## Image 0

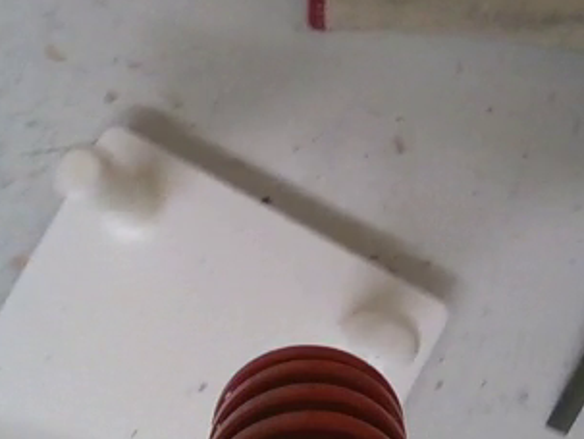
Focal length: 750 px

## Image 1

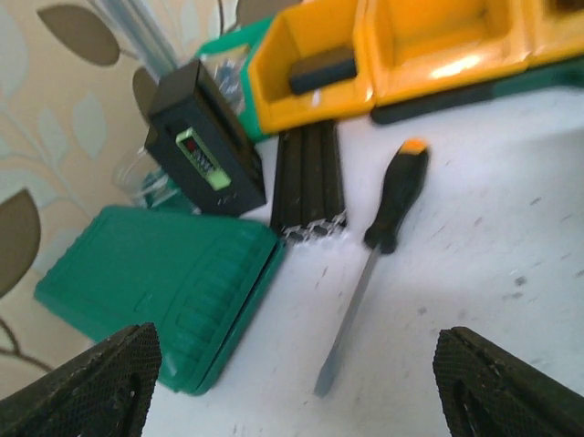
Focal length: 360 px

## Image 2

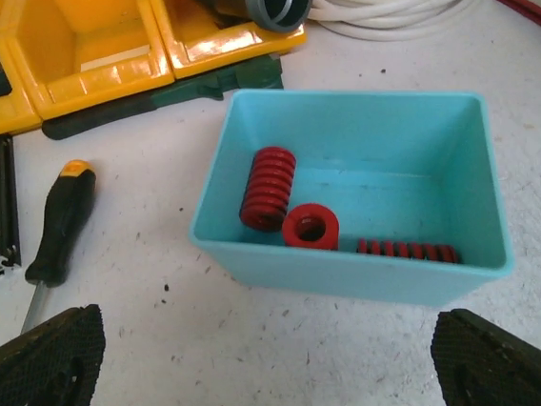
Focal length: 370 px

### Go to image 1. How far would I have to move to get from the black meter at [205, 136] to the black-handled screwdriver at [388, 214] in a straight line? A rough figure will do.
0.15 meters

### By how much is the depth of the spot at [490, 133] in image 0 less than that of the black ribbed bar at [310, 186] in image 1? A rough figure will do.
0.05 meters

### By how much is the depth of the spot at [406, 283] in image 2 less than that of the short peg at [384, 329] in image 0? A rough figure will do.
0.05 meters

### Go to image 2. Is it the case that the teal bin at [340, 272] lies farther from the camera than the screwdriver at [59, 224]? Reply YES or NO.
NO

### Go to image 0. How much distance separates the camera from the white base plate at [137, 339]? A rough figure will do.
0.23 meters

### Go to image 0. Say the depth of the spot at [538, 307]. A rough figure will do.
0.24 meters

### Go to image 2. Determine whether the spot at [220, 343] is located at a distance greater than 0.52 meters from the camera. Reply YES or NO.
NO

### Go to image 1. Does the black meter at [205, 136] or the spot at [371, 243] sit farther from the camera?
The black meter at [205, 136]

